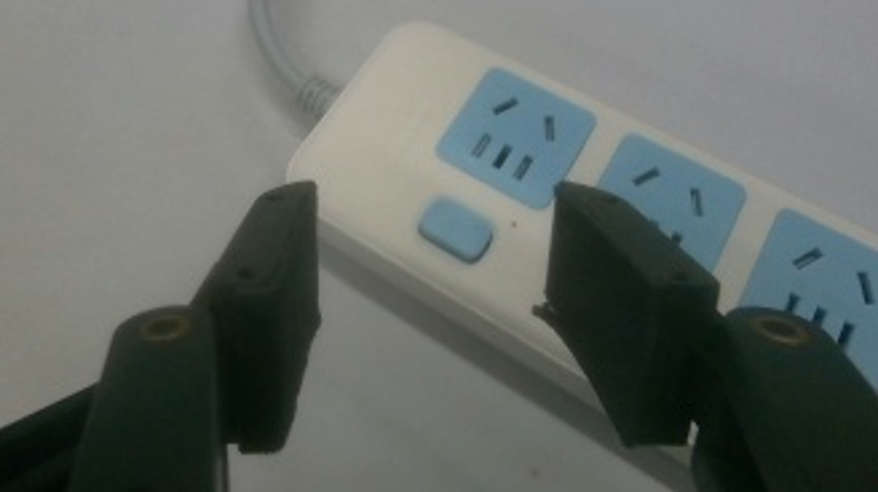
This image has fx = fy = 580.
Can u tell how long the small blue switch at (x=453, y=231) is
1.8 cm

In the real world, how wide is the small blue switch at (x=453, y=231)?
1.3 cm

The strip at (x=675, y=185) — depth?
15.1 cm

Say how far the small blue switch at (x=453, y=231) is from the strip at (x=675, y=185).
5.9 cm

